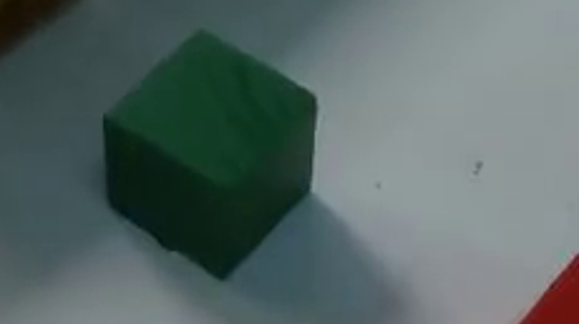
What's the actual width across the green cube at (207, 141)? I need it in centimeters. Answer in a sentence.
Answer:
The green cube at (207, 141) measures 6.6 cm across.
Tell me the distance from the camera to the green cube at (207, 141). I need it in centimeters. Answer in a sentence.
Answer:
The z-distance from the camera to the green cube at (207, 141) is 47.4 cm.
